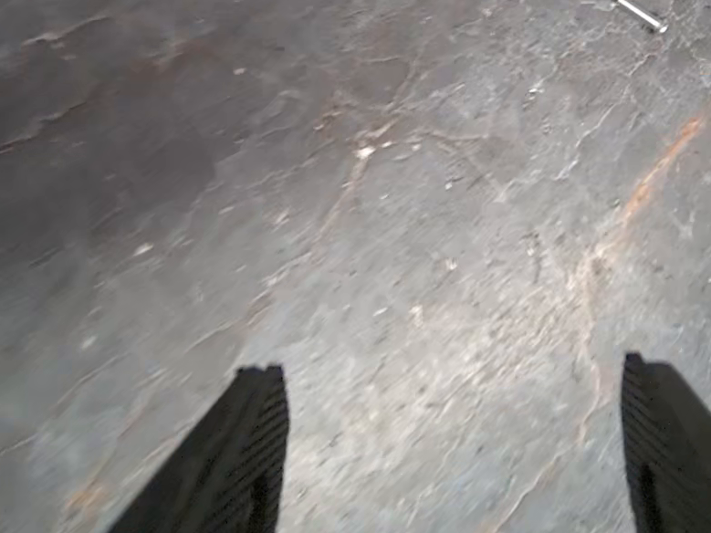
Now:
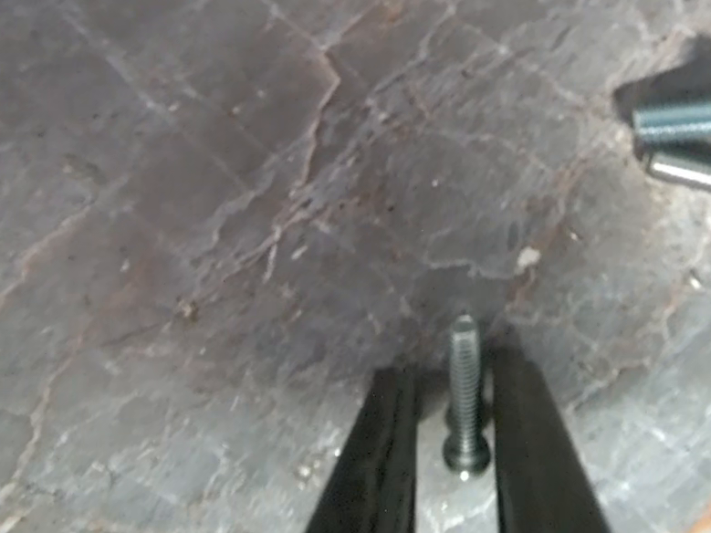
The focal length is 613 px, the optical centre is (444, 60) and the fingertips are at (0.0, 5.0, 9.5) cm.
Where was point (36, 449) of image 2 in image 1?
[409, 82]
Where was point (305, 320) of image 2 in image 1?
[534, 22]
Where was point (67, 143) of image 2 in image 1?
out of view
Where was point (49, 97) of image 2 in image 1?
out of view
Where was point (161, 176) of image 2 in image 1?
out of view
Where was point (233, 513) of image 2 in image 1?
[492, 125]
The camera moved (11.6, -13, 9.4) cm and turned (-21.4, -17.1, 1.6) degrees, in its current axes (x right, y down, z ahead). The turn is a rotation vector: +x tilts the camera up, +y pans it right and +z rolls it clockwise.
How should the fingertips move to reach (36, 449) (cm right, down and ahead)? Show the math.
Match in image 1: (409, 82)
Lens distortion: small
With the camera's turn undone = (409, 82) rotated by (21.4, 17.1, -1.6) degrees = (598, -162)
Parallax in y = -162 − 449 = -611 px
Pixels from centre = -162 − 60 = -222 px
Depth = (focal length × move down − pixels from centre × move ahead) ÷ parallax = (613 × (-13) − (-222) × 9.4) ÷ (-611) = (-7969 − (-2086.8)) ÷ (-611) = -5882.2 ÷ (-611) = 9.6 cm
Right of the camera ≈ -6.4 cm
Down from the camera ≈ 5.7 cm
Offset = (right, down, depth) − fingertips = (-6.4, 5.7, 9.6) − (0.0, 5.0, 9.5) = (-6.4, 0.7, 0.1) cm
Would closing now pinch that exact spot? no
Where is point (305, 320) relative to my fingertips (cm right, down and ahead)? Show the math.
Match in image 1: (534, 22)
Lens distortion: small
With the camera's turn undone = (534, 22) rotated by (21.4, 17.1, -1.6) degrees = (755, -251)
Parallax in y = -251 − 320 = -571 px
Pixels from centre = -251 − 60 = -311 px
Depth = (focal length × move down − pixels from centre × move ahead) ÷ parallax = (613 × (-13) − (-311) × 9.4) ÷ (-571) = (-7969 − (-2923.4)) ÷ (-571) = -5045.6 ÷ (-571) = 8.8 cm
Right of the camera ≈ -2.0 cm
Down from the camera ≈ 3.5 cm
Offset = (right, down, depth) − fingertips = (-2.0, 3.5, 8.8) − (0.0, 5.0, 9.5) = (-2.0, -1.5, -0.7) cm
Would closing now pinch that exact spot? maybe
